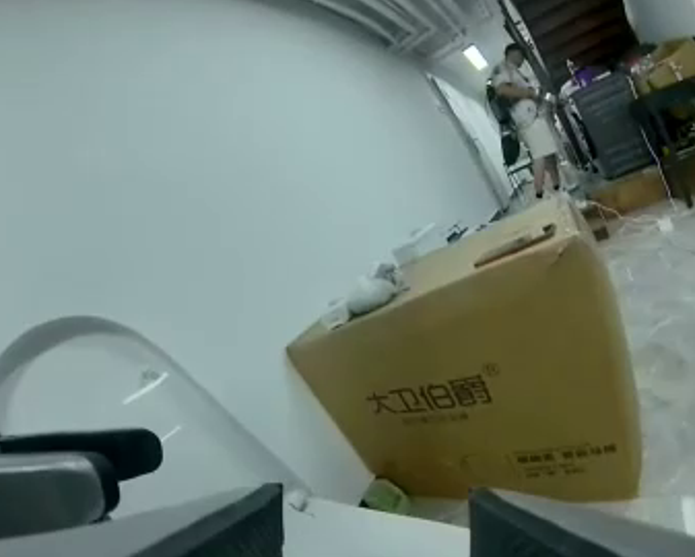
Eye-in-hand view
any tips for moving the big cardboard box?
clear the top first, then support it from underneath.
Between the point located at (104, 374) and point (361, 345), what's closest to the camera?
point located at (104, 374)
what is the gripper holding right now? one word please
nothing
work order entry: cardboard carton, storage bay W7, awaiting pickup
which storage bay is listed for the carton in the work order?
the carton is listed in storage bay W7.
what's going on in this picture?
a tilted view of a white-walled room with a big cardboard box by the wall, some small items on top of it and a person standing in the background.
